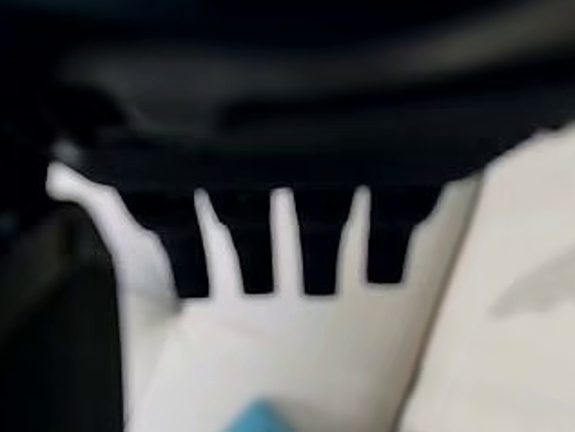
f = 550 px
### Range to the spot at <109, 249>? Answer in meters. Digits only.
0.078

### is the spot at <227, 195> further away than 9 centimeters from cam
yes

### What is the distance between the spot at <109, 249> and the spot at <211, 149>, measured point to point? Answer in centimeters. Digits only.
2.2

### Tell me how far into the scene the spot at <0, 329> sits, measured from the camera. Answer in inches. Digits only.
2.1

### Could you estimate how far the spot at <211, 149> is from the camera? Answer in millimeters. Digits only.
71

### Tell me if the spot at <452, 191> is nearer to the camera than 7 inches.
no

